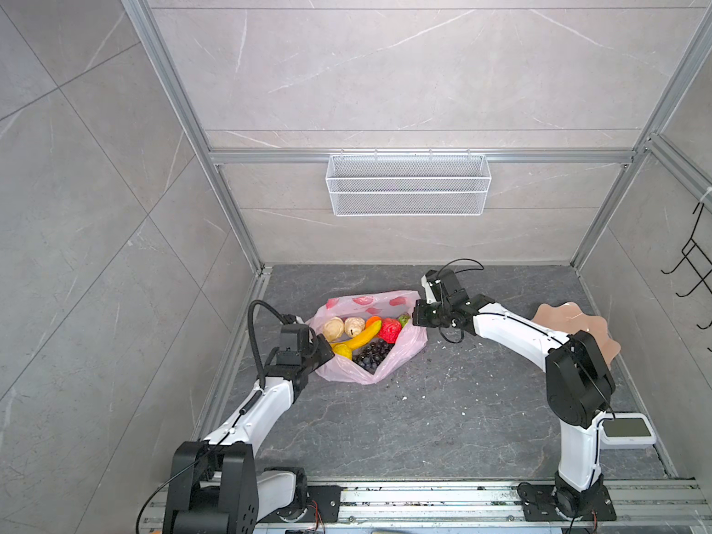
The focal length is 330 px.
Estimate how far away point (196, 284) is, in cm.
91.3
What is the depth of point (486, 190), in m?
0.895
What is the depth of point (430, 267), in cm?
122.6
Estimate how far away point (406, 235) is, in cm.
117.2
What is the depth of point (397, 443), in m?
0.838
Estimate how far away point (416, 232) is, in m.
1.162
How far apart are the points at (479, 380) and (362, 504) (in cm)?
43.0
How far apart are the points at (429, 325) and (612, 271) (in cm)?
69.4
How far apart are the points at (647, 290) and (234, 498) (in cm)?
107.3
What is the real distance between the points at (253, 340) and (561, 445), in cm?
61.0
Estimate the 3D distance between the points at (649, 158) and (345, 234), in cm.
92.9
